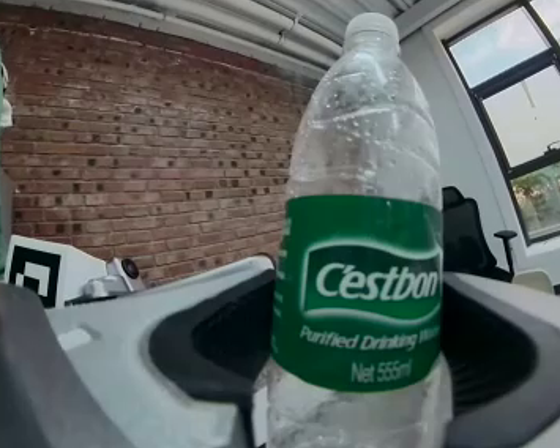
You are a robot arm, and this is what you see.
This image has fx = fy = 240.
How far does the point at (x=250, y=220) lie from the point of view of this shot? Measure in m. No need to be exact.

1.4m from the camera.

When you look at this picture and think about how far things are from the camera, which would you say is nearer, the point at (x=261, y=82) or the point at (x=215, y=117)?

That's the point at (x=215, y=117).

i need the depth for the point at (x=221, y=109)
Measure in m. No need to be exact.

It's roughly 1.4m from the lens.

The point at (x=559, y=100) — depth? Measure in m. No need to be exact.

Looks like 0.8m.

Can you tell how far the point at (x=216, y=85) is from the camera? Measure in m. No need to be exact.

About 1.4m from the camera.

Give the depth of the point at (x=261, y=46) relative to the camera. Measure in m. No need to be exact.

1.5m, roughly.

